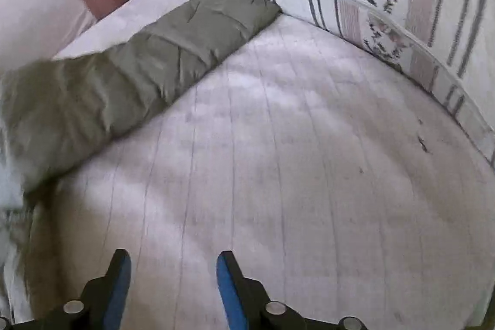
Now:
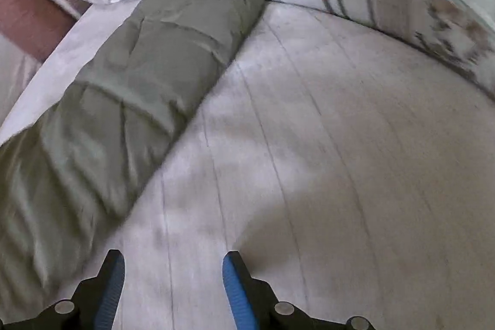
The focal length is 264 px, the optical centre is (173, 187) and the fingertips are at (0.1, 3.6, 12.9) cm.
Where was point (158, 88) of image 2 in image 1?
[205, 42]
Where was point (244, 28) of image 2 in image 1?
[262, 23]
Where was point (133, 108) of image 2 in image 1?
[186, 50]
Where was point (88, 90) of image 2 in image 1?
[152, 38]
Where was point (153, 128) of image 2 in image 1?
[198, 61]
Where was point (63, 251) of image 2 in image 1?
[126, 109]
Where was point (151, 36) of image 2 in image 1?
[203, 15]
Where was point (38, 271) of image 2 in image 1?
[103, 120]
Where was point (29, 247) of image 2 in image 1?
[99, 107]
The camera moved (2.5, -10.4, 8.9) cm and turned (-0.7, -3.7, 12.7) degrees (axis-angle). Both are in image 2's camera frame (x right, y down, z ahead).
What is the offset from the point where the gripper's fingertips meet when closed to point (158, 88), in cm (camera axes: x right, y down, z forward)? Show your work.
Match in image 1: (205, 42)
Lens distortion: too large to triangulate
Depth by eye ≈ 17.2 cm
Right of the camera ≈ -1.0 cm
Down from the camera ≈ -6.7 cm
From the fingertips = (right, down, depth) − fingertips = (-1.0, -6.7, 17.2) − (0.1, 3.6, 12.9) = (-1.1, -10.3, 4.3) cm
Between the fingers? no
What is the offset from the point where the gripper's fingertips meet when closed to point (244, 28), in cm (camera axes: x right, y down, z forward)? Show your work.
Match in image 1: (262, 23)
Lens distortion: too large to triangulate
Depth by eye ≈ 16.7 cm
Right of the camera ≈ 5.4 cm
Down from the camera ≈ -11.9 cm
From the fingertips = (right, down, depth) − fingertips = (5.4, -11.9, 16.7) − (0.1, 3.6, 12.9) = (5.3, -15.5, 3.8) cm
Between the fingers? no
